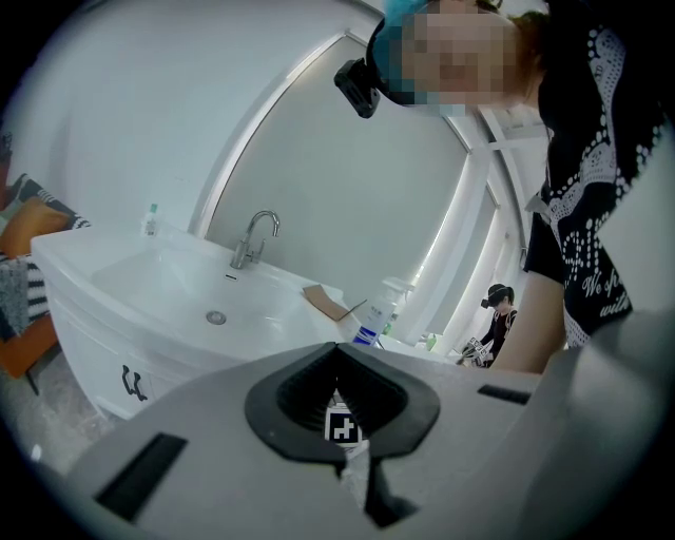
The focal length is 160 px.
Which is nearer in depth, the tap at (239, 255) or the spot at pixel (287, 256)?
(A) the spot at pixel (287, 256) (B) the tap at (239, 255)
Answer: B
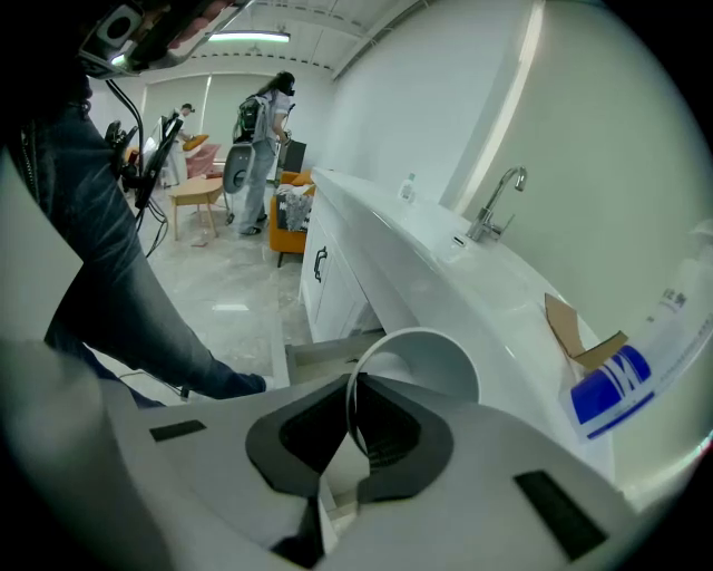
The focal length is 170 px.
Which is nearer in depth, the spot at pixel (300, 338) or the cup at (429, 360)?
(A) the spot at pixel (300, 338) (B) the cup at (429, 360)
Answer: B
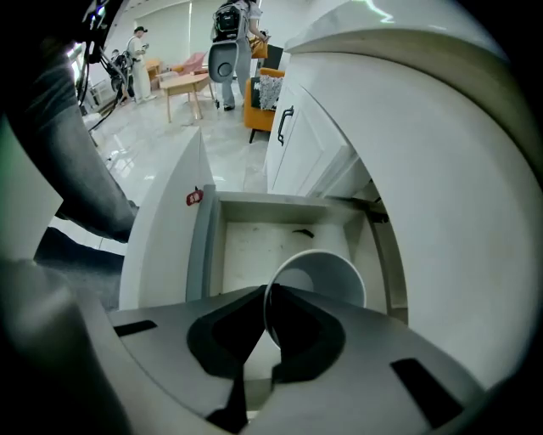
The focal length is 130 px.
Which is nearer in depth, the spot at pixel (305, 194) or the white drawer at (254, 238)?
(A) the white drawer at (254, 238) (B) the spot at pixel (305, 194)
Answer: A
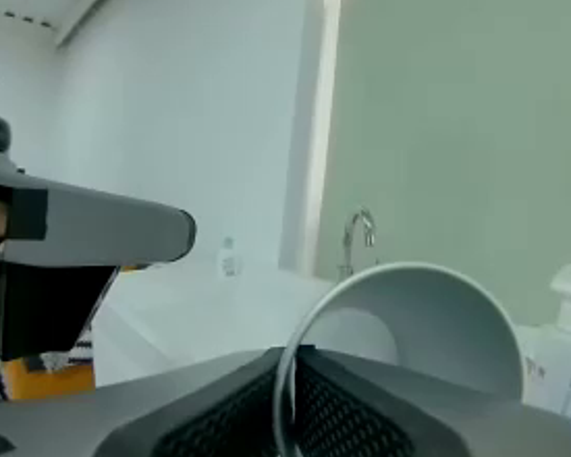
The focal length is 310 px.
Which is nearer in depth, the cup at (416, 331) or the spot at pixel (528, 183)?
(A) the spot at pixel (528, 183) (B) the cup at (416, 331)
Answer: B
